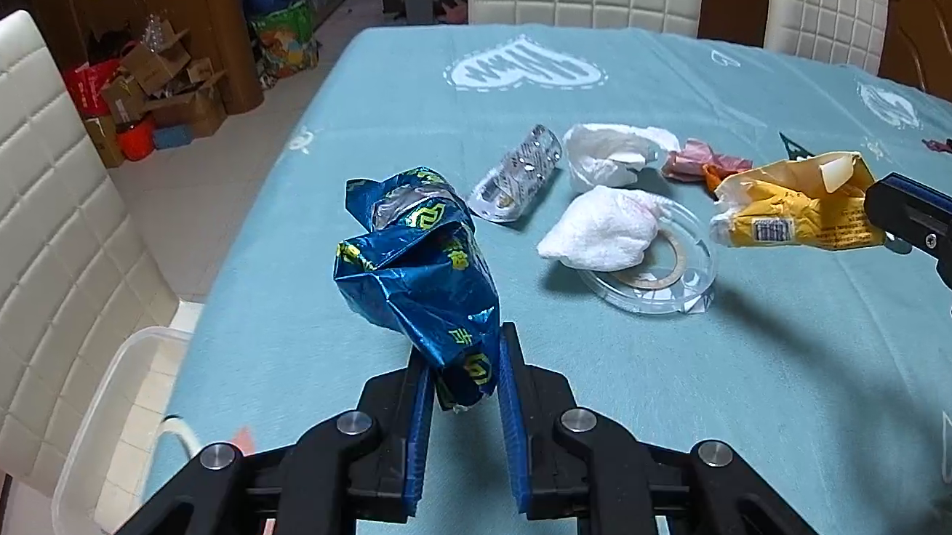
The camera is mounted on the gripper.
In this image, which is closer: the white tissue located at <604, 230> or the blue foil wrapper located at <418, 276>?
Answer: blue foil wrapper
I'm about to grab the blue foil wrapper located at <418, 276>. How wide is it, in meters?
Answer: 0.034
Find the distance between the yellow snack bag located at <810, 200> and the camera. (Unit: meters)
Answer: 0.141
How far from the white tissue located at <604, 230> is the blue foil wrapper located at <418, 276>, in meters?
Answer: 0.144
